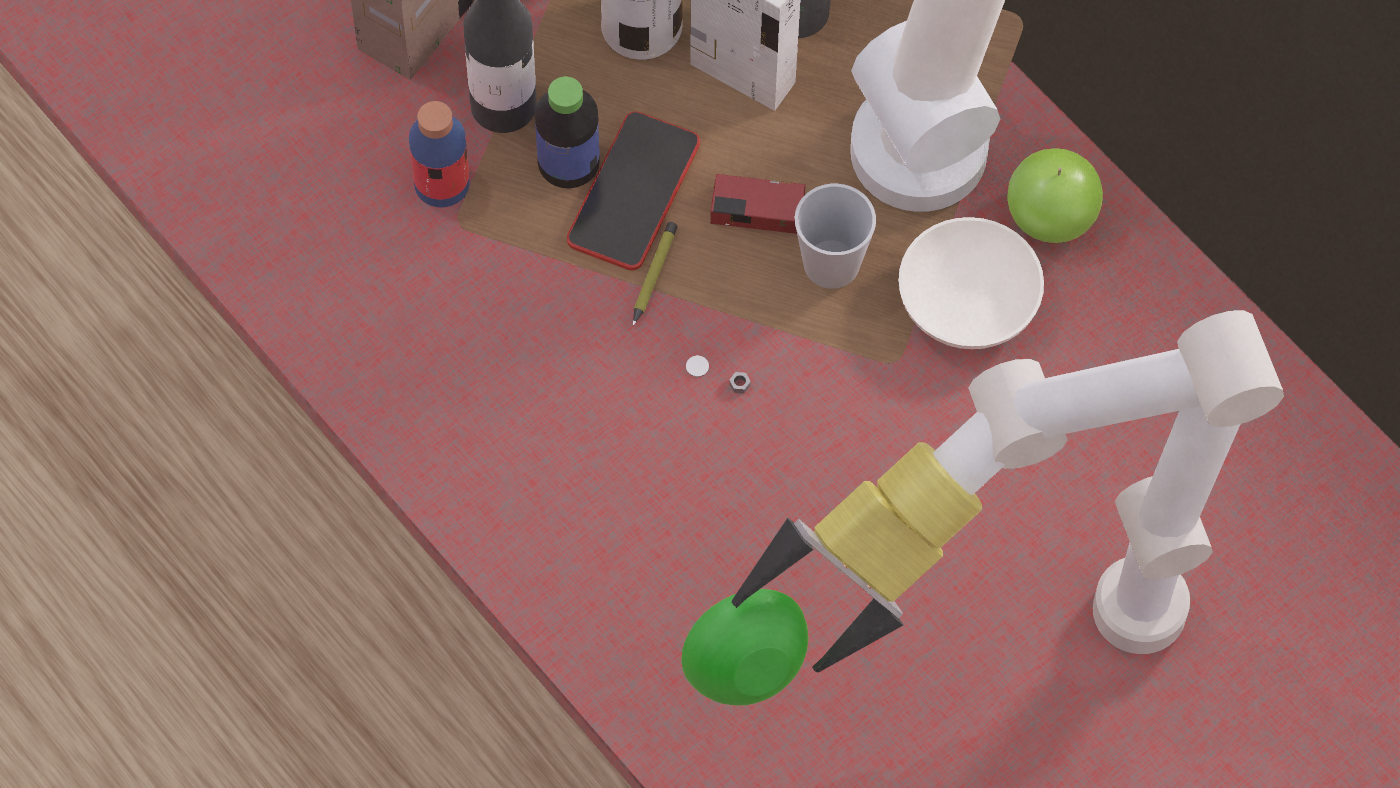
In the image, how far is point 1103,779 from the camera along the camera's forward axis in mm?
3216

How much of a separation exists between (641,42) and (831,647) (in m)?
0.653

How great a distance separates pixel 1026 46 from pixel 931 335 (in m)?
0.955

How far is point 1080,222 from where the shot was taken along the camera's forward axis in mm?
3386

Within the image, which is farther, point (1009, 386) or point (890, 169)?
point (890, 169)

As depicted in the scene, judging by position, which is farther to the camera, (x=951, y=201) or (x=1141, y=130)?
(x=1141, y=130)

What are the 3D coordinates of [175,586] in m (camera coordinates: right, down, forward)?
(-0.583, 0.214, 4.302)

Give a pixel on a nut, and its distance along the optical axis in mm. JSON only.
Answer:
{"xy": [739, 377], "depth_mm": 3371}

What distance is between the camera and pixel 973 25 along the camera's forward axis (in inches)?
127.22

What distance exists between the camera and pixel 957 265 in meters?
3.421

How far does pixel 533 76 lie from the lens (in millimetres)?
3435

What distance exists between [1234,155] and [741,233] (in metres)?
0.761

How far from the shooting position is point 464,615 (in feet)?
14.074

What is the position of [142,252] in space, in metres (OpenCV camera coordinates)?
(-0.646, -0.164, 4.485)

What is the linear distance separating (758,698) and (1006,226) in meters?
0.545

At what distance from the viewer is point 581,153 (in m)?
3.406

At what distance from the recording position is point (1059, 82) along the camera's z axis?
4227mm

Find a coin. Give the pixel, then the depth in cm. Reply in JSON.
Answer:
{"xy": [697, 366], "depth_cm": 337.8}
